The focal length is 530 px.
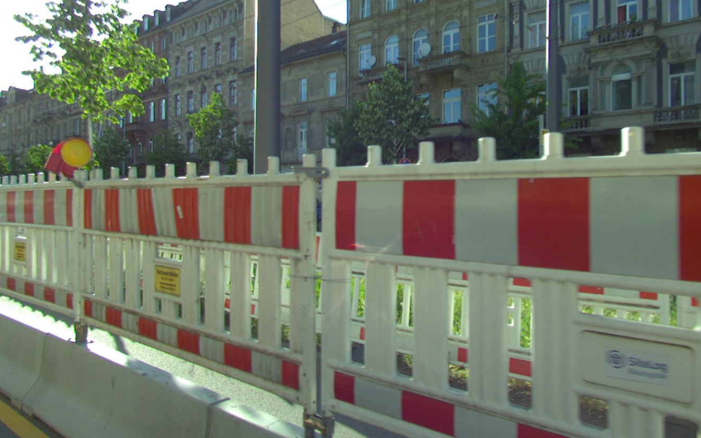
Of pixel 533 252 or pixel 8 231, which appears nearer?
pixel 533 252

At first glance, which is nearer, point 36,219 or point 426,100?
point 36,219

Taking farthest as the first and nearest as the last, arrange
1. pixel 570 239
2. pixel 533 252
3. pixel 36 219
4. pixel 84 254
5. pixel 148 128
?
pixel 148 128 → pixel 570 239 → pixel 84 254 → pixel 36 219 → pixel 533 252

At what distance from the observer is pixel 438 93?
32677 millimetres

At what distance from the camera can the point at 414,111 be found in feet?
53.2

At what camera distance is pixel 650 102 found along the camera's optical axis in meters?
24.2

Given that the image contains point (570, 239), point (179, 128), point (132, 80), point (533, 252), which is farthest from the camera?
point (179, 128)

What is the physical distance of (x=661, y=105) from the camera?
25.0 m

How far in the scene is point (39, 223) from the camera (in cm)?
409

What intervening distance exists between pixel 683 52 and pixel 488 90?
31.8ft

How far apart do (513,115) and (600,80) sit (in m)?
4.35

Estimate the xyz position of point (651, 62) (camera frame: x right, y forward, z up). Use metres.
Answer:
(13.76, 24.16, 7.01)

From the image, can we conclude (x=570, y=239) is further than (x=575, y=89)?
No

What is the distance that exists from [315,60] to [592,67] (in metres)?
27.3

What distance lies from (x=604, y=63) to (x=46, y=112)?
75142mm

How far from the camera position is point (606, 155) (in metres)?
26.4

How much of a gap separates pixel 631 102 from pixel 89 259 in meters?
29.6

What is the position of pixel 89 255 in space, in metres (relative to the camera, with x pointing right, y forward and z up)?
(-4.11, 8.22, -0.56)

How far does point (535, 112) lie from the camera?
79.8 feet

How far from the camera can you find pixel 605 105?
26.3 metres

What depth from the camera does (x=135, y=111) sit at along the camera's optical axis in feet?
33.9

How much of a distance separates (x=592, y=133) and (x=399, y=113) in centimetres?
1372

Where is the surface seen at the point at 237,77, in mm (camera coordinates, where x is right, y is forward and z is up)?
(-9943, 45354, 12102)
